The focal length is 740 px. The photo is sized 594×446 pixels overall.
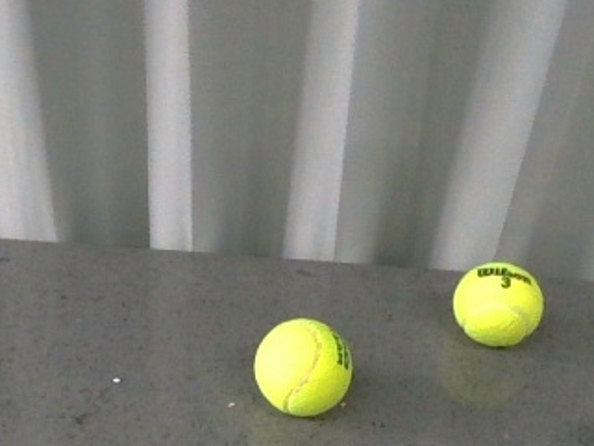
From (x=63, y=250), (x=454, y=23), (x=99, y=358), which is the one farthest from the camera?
(x=63, y=250)

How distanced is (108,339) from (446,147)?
1.141ft

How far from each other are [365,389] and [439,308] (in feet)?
0.498

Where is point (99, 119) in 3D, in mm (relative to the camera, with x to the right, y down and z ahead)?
(-182, -95, 676)

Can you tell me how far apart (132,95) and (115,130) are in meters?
0.040

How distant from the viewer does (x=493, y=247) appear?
0.717m

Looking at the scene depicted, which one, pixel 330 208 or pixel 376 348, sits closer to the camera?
pixel 376 348

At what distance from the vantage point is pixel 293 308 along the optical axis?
64.1 cm

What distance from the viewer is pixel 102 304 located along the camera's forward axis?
0.612 metres

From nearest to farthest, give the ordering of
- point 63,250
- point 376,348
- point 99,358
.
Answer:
point 99,358 → point 376,348 → point 63,250

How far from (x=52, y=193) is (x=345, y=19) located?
1.010 ft

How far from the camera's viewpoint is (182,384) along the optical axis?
0.524 m

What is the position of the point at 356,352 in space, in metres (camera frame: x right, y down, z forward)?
(0.046, 0.103, 0.588)

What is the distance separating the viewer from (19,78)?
2.071ft

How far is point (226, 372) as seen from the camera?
0.544 meters

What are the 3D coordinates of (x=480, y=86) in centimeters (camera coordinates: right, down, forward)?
(15.5, -11.5, 66.4)

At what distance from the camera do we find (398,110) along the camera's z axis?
0.664 metres

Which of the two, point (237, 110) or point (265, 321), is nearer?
point (265, 321)

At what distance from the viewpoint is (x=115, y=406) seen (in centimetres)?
49.5

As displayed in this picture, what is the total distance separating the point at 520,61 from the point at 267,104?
0.213 meters

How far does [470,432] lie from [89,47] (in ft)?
1.453

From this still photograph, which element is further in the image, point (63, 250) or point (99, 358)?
point (63, 250)

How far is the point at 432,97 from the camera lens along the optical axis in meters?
0.671
